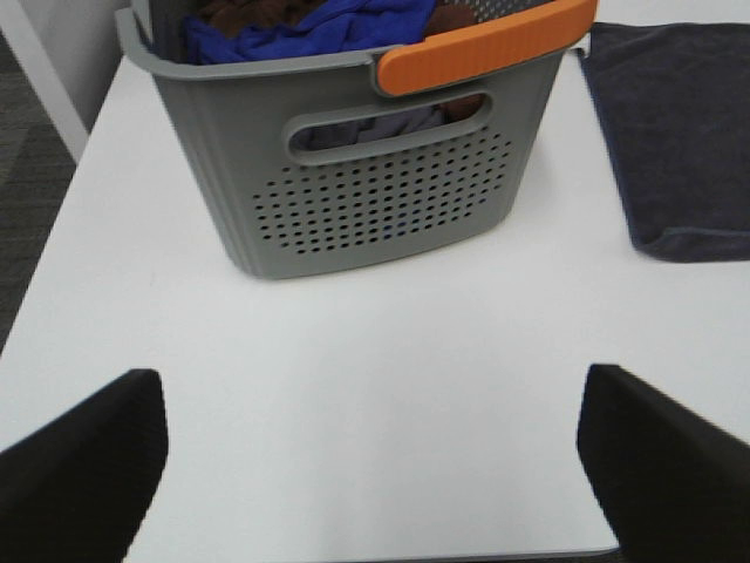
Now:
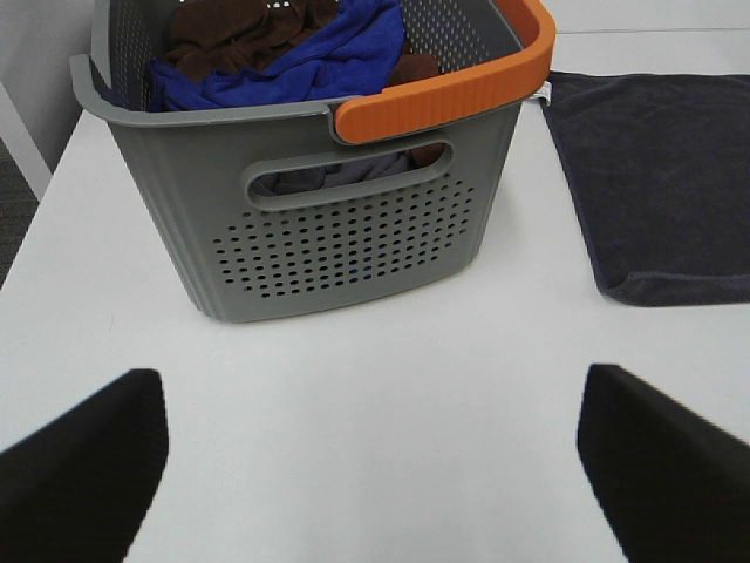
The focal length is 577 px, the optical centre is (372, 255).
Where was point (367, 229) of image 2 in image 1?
[403, 184]
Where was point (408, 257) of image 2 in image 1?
[442, 213]
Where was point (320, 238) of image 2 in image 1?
[356, 194]
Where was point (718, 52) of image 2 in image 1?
out of view
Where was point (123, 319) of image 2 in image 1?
[166, 273]
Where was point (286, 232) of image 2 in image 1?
[323, 188]
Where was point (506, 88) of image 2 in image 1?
[551, 35]
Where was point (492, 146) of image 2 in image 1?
[532, 97]
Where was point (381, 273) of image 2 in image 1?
[415, 230]
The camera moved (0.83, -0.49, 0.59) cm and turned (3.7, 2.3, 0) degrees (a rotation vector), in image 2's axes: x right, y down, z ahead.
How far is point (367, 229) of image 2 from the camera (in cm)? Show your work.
In image 1: (403, 184)
Lens distortion: small
Without the rotation = (403, 184) rotated by (-3.7, -2.3, 0) degrees = (380, 222)
Shift in x = 380 - 367 = 13 px
Pixels from centre = 380 - 372 = 8 px
Depth = (focal length · move right - pixels from centre · move ahead) / shift = (577 · 0.83 - 8 · 0.59) / 13 = (478.91 - 4.72) / 13 = 474.19 / 13 = 36.5 cm
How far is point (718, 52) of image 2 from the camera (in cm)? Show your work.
In image 1: out of view, so can't triangulate
Depth by eye ≈ 67.7 cm
